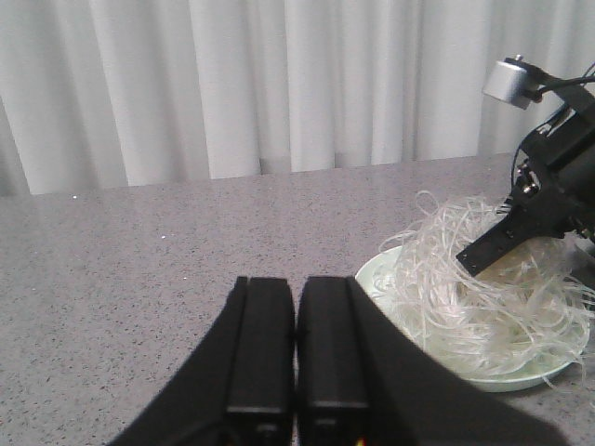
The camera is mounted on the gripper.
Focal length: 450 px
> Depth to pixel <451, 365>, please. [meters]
0.313 m.
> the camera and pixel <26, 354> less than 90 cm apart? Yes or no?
Yes.
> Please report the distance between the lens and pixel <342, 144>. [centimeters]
76.8 cm.
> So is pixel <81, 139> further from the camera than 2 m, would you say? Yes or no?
No.
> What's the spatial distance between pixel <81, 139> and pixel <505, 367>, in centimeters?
67.7 cm.
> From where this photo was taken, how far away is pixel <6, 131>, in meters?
0.715 m.
